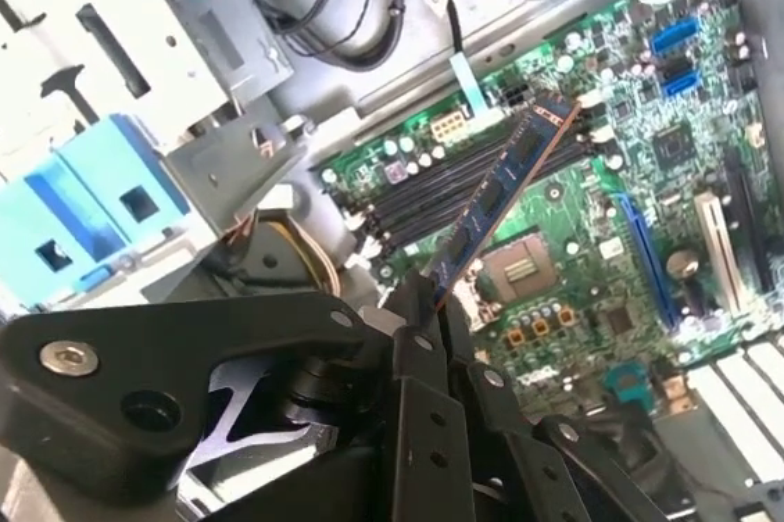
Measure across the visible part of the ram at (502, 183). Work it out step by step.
Real size ≈ 5.8 cm
Edges: (434, 281), (563, 98)
Size in the image = √((563 - 434)² + (281 - 98)²) = 224 px
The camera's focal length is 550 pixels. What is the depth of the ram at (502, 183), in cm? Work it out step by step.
Depth = focal length × real size / size in the image = 550 × 5.8 / 224 = 14.2 cm
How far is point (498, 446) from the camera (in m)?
0.096
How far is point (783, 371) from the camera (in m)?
0.353
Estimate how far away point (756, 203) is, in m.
0.332
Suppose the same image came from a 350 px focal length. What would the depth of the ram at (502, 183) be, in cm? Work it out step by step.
Depth = focal length × real size / size in the image = 350 × 5.8 / 224 = 9.1 cm
